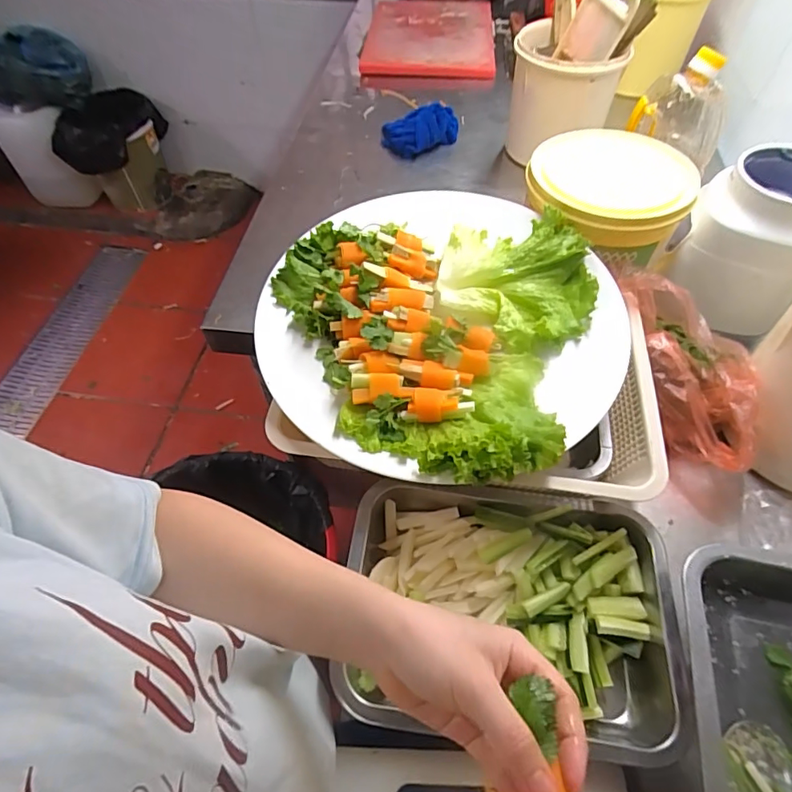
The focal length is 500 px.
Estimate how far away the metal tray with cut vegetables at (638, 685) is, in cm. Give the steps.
Opposite edges: (329, 664), (685, 664)
Real size ≈ 29.7 cm
Apparent size = 685 - 329 = 356 px
Distance from the camera = focal length * real size / apparent size = 500 * 29.7 / 356 = 41.7 cm
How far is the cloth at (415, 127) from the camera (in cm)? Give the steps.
Opposite edges: (381, 144), (456, 116)
Real size ≈ 14.8 cm
Apparent size = sqrt((456 - 381)^2 + (144 - 116)^2) = 80 px
Distance from the camera = focal length * real size / apparent size = 500 * 14.8 / 80 = 92.5 cm
